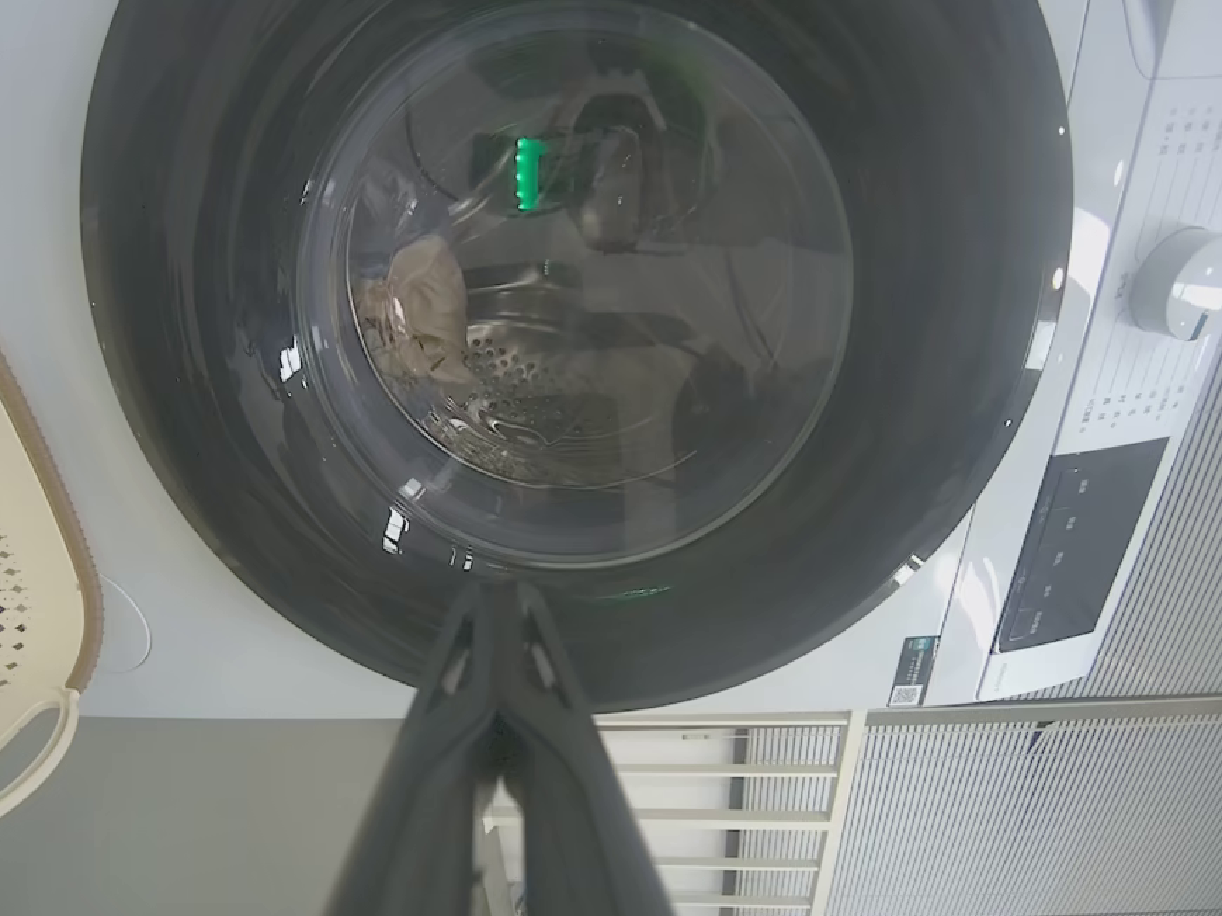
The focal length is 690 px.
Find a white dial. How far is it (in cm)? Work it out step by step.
Location: (1194, 278)
Endpoints: (1175, 338), (1207, 230)
Size in pixels = √((1207 - 1175)² + (338 - 230)²) = 113 px
Real size ≈ 5.4 cm
Distance = focal length · real size / size in pixels = 690 · 5.4 / 113 = 33.0 cm
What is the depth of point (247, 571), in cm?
38.7
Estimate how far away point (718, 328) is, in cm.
36.1
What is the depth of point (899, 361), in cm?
32.6
